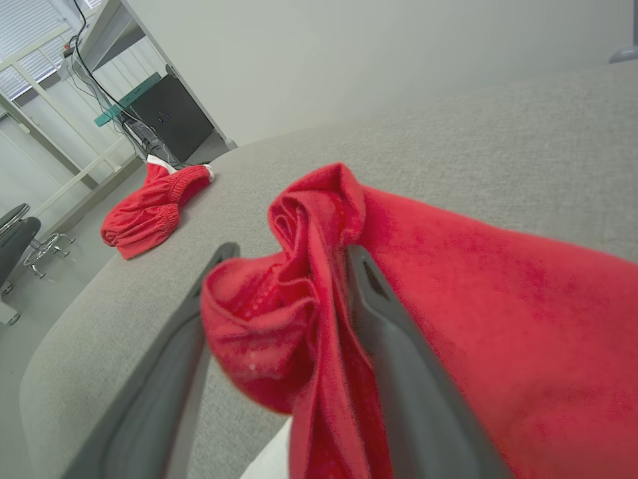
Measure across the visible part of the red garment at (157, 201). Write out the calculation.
Physical size ≈ 13.3 cm
Edge pixels: (119, 251), (181, 170)
Apparent size = √((181 − 119)² + (251 − 170)²) = 102 px
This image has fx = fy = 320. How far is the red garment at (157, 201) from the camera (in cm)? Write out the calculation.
Depth = focal length × physical size / apparent size = 320 × 13.3 / 102 = 41.7 cm
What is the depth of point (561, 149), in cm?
18.7
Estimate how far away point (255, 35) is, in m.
0.71
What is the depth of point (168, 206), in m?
0.41
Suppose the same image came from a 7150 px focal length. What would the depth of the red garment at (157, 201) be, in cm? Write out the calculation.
Depth = focal length × physical size / apparent size = 7150 × 13.3 / 102 = 932.3 cm
